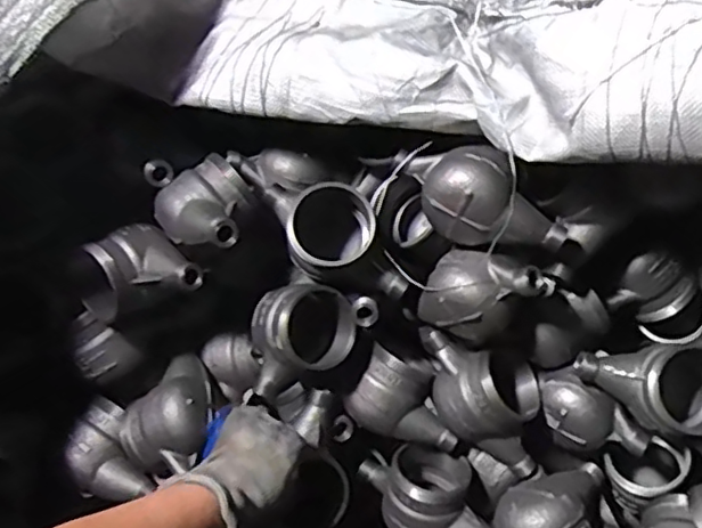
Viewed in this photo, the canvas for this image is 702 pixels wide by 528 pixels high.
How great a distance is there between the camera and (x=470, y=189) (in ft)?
1.865

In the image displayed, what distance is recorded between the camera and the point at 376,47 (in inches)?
22.45

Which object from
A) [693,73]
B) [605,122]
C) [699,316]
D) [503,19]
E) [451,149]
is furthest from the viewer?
[699,316]

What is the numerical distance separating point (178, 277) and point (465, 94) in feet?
0.974

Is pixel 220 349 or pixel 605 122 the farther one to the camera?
pixel 220 349

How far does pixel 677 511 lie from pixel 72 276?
0.599 m

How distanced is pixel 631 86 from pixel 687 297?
29.9 cm

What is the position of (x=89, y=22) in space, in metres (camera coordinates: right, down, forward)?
(-0.219, -0.202, 0.575)

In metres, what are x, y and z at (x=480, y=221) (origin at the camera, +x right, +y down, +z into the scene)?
(0.110, -0.036, 0.578)

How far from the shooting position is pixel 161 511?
0.491 meters

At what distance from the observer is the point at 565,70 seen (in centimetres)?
49.0

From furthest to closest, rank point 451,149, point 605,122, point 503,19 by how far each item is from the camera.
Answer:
point 451,149 > point 503,19 > point 605,122

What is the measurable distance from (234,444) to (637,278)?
412mm

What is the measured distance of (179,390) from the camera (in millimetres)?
671

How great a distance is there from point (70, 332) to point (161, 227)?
0.447 ft

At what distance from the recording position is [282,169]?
68.8cm

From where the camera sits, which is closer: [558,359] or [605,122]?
[605,122]

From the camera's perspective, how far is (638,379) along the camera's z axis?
0.607 metres

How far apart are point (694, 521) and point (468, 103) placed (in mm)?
423

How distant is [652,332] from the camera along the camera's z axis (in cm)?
69.5

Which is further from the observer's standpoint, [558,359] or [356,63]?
[558,359]

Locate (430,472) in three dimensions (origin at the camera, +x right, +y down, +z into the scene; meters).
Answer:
(0.084, 0.219, 0.721)

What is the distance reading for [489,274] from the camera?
1.956ft
